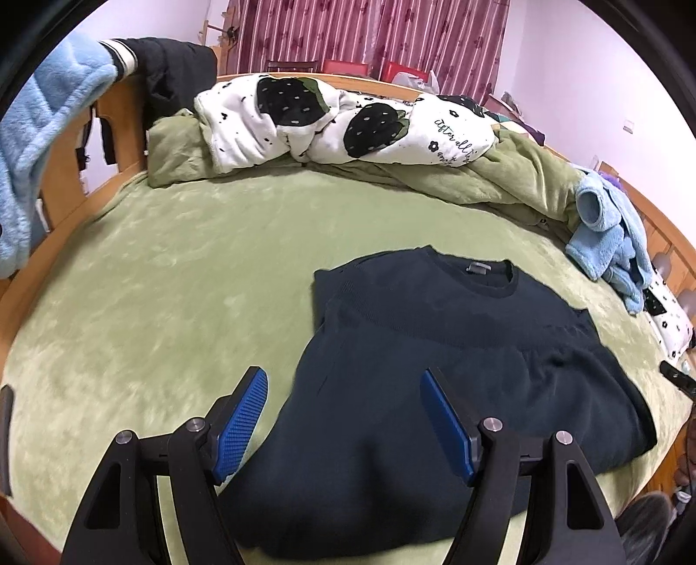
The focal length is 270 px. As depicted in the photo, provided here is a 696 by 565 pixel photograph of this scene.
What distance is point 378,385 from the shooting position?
0.748 feet

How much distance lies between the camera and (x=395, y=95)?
73.1cm

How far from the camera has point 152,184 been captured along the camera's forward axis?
0.471 metres

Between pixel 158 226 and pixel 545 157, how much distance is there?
904mm

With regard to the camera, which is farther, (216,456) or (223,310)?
(223,310)

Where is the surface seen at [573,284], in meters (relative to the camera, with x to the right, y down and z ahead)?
(0.537, -0.042, 0.454)

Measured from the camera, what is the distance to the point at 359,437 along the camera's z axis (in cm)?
19.5

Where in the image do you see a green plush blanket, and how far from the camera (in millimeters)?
[173, 270], 305 millimeters

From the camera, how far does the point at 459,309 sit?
0.301 metres

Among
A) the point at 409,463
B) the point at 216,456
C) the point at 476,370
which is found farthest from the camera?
the point at 476,370

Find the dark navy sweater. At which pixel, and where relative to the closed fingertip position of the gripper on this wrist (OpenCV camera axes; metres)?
[384, 391], offset (0.036, 0.044, 0.094)

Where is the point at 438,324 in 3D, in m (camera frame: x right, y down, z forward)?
(0.105, 0.024, 0.284)

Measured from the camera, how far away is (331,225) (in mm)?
424

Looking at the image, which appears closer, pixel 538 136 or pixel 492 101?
pixel 538 136

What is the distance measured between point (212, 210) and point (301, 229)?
0.580 feet

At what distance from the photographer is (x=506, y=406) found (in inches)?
8.48

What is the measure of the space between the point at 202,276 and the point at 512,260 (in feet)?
1.769

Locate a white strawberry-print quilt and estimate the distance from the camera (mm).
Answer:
(304,121), 463 mm

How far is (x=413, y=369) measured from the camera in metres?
0.243

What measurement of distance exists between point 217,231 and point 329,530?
16.02 inches
